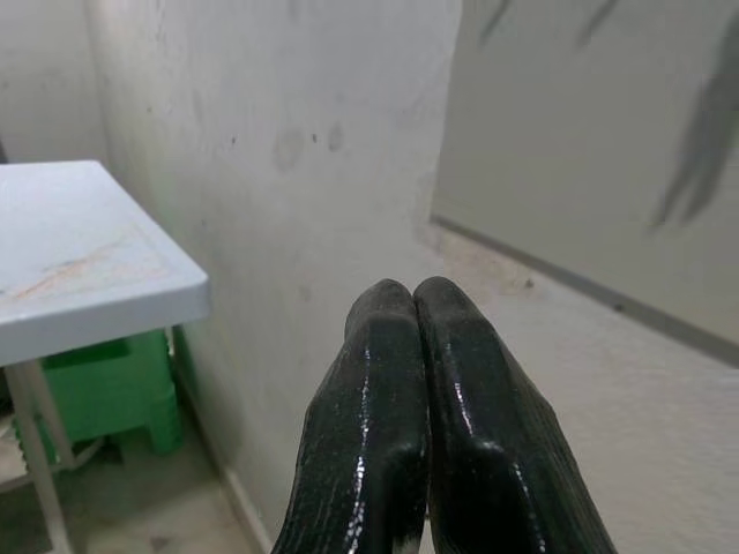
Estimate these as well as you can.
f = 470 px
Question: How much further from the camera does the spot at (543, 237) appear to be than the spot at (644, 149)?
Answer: Approximately 58 millimeters.

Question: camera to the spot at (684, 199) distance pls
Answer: Approximately 211 millimeters.

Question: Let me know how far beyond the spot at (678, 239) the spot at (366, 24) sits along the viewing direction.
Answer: Approximately 168 millimeters.

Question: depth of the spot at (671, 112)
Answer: Approximately 208 millimeters.

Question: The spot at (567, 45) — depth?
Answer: Approximately 242 millimeters.

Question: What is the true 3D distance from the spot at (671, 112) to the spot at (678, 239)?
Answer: Approximately 57 millimeters.

